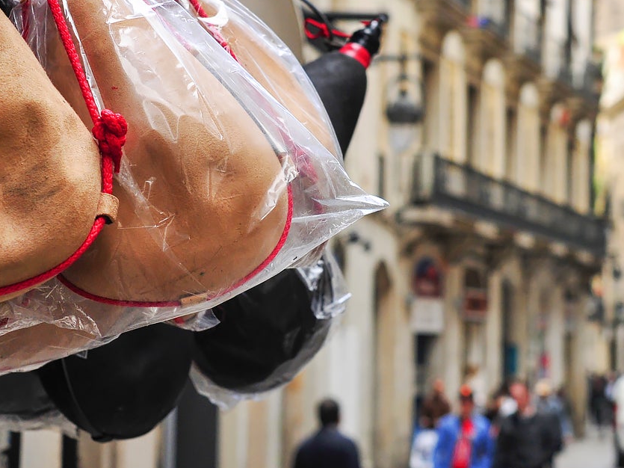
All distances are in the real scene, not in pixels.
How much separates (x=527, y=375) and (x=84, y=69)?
33.9 metres

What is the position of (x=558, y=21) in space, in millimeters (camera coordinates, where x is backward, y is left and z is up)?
(-37127, -6226, 5367)

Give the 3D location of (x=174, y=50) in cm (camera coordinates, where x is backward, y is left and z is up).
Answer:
(-166, 16, 21)

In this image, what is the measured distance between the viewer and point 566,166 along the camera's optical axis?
39.1 metres

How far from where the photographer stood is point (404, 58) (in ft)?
48.7

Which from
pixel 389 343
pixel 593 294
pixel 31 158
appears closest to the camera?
pixel 31 158

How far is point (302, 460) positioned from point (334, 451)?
25 cm

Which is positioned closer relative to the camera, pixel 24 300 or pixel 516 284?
pixel 24 300

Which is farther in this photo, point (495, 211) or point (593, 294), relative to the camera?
point (593, 294)

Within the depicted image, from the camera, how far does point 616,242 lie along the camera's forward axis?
6388 centimetres

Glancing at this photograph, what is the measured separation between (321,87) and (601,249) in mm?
39110

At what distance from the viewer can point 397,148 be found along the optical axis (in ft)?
60.8

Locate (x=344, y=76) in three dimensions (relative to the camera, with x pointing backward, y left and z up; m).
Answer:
(-2.42, -0.05, 0.26)

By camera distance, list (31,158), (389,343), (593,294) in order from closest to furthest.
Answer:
(31,158) < (389,343) < (593,294)

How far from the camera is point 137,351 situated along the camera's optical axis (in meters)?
2.65

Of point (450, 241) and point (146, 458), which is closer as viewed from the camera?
point (146, 458)

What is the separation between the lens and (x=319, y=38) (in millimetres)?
2907

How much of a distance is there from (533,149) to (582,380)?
327 inches

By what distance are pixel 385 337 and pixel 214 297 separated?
23292 mm

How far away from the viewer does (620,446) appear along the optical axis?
2745 cm

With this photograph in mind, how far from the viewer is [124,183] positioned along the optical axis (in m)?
1.58

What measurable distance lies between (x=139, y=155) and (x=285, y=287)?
1263mm

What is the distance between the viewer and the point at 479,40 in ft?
95.7
